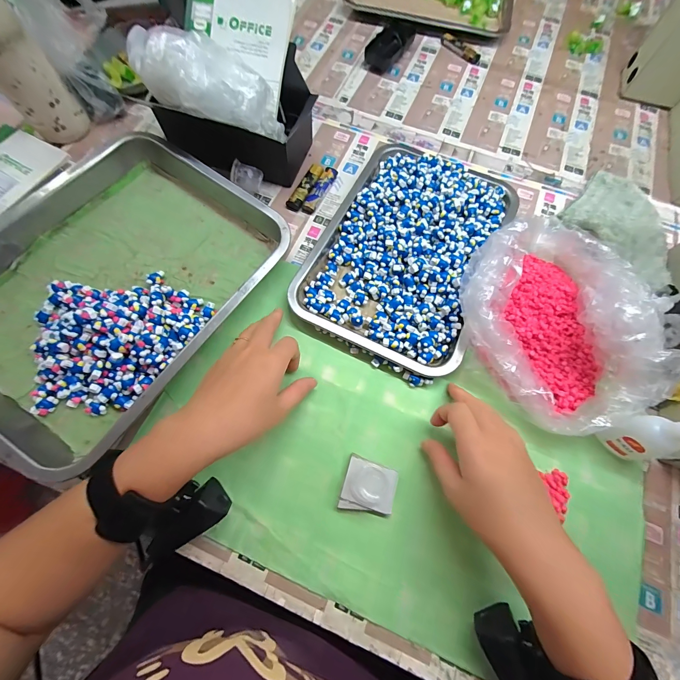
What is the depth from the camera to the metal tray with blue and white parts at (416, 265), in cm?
39.2
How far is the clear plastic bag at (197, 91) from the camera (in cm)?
36.8
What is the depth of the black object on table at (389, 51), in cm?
54.3
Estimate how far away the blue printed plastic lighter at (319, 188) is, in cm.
44.1
